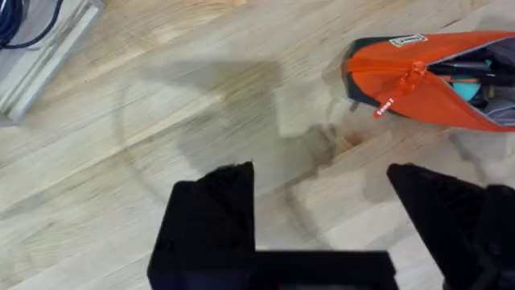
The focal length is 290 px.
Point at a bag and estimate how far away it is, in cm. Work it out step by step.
Position in the image: (394, 83)
Edge pixels: (428, 35), (428, 122)
Size in pixels = 122 - 35 = 87 px
Actual size ≈ 10.1 cm
Distance = focal length · actual size / size in pixels = 290 · 10.1 / 87 = 33.7 cm
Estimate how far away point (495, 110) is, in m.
0.358
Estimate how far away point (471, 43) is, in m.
0.297
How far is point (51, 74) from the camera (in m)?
0.343
